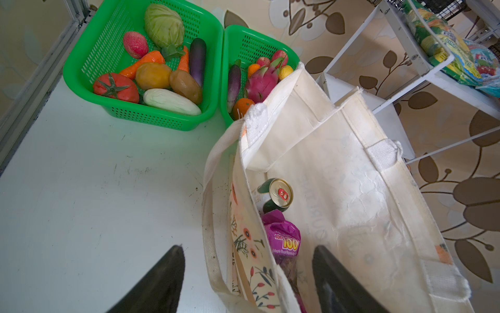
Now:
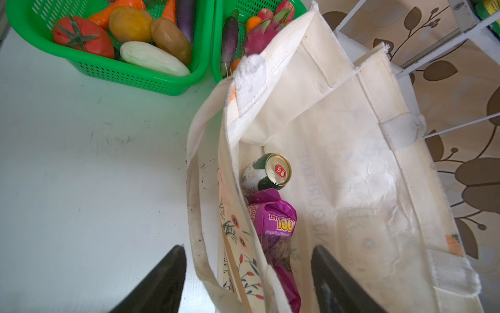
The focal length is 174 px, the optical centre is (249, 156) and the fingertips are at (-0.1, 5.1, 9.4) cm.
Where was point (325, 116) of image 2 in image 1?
[318, 144]
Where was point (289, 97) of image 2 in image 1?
[287, 130]
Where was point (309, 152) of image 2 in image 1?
[308, 176]
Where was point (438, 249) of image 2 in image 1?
[430, 259]
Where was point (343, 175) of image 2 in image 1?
[340, 195]
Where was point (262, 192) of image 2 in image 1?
[267, 214]
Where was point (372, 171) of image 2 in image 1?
[364, 190]
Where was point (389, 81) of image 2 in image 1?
[367, 115]
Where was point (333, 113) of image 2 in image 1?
[325, 141]
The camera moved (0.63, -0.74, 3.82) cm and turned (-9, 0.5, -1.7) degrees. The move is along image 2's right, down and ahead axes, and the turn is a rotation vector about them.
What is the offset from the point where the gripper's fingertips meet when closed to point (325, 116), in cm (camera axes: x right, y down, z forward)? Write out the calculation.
Same point in image 1: (318, 144)
Lens distortion: small
Without the rotation = (318, 144) rotated by (9, -0.5, 1.7) degrees = (319, 118)
Shift in x = 319 − 325 = -6 px, too small to triangulate
Depth by eye ≈ 26.6 cm
Right of the camera ≈ 11.6 cm
Down from the camera ≈ -5.7 cm
Offset = (right, down, depth) − fingertips = (11.6, -5.7, 26.6) − (-0.1, 5.1, 9.4) = (11.7, -10.8, 17.2) cm
If I closed now, would that point be between the fingertips? no
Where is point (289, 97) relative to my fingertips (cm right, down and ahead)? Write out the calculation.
Same point in image 1: (287, 130)
Lens distortion: small
Without the rotation = (287, 130) rotated by (9, -0.5, 1.7) degrees = (288, 102)
Shift in y = 102 − 97 = 5 px, too small to triangulate
Depth by eye ≈ 23.7 cm
Right of the camera ≈ 5.5 cm
Down from the camera ≈ -7.5 cm
Offset = (right, down, depth) − fingertips = (5.5, -7.5, 23.7) − (-0.1, 5.1, 9.4) = (5.6, -12.6, 14.3) cm
If I closed now, would that point be between the fingertips? no
